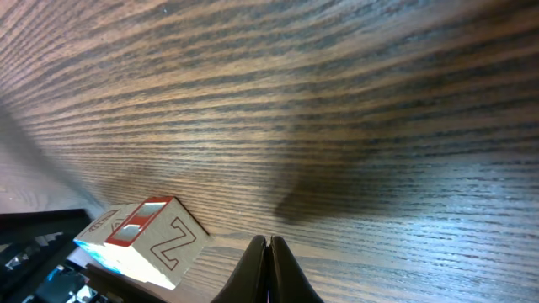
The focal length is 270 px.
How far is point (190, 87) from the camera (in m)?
0.079
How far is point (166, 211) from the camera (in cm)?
12.8
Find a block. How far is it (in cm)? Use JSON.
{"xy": [157, 240], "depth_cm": 12.2}
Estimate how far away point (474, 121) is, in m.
0.050
